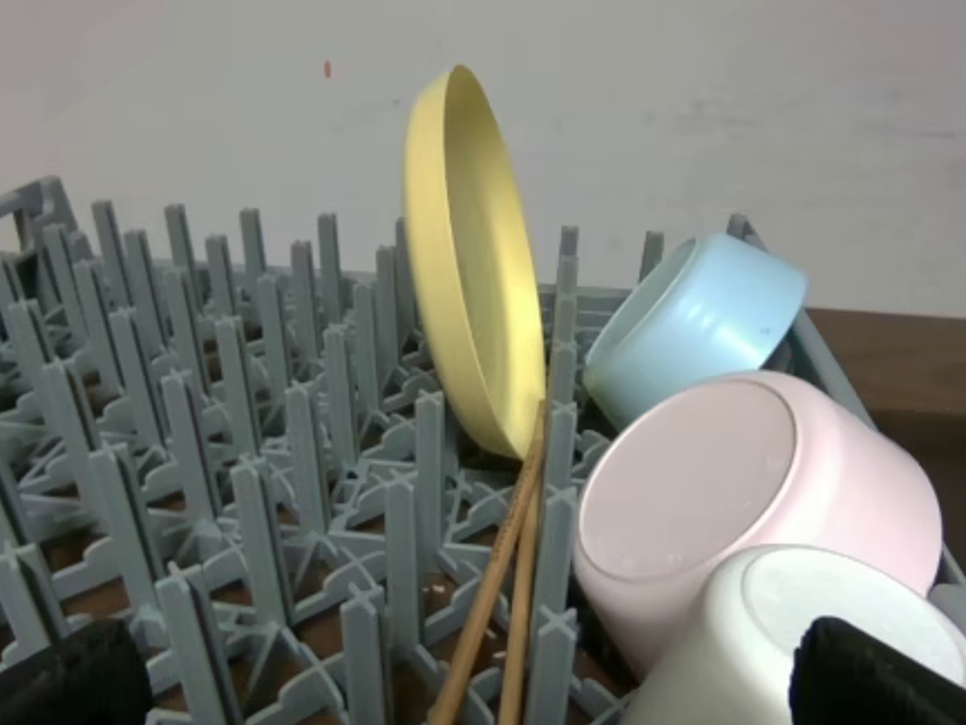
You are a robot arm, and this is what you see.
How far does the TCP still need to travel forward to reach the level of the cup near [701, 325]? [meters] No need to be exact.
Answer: 0.22
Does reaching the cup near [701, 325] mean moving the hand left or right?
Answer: right
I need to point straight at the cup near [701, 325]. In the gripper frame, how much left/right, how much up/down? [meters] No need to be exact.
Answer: right by 0.10 and down by 0.03
